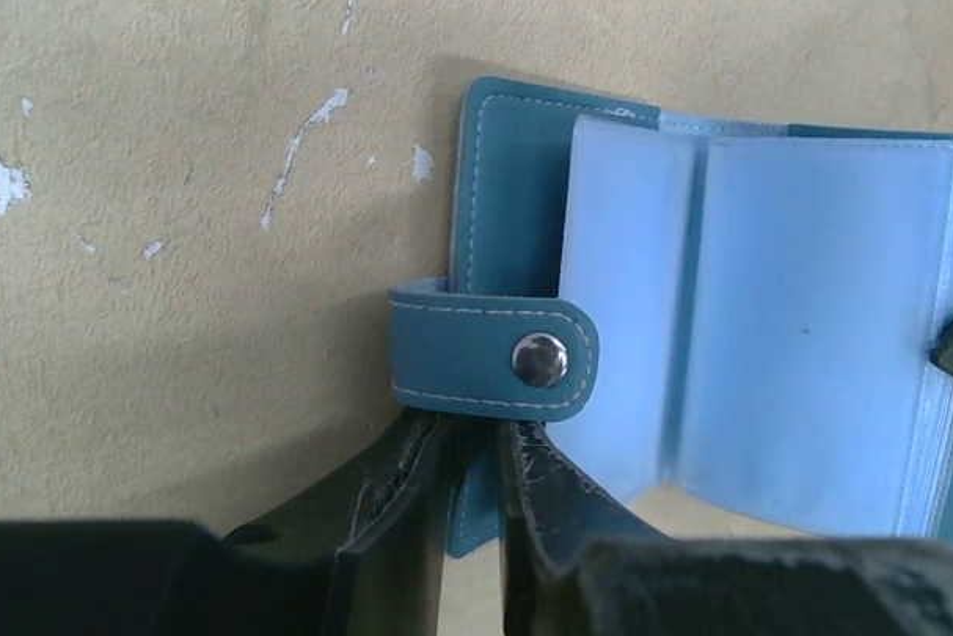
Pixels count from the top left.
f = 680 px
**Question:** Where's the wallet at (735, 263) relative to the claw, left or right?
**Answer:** Looks like right.

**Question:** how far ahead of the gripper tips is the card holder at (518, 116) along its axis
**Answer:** 0.035 m along the approach axis.

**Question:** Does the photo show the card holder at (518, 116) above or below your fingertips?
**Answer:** In the photo, the card holder at (518, 116) is above the fingertips.

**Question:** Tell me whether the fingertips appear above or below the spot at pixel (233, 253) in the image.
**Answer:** The fingertips appear below the spot at pixel (233, 253) in the image.

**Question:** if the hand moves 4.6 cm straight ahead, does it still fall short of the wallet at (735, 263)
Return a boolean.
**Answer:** false

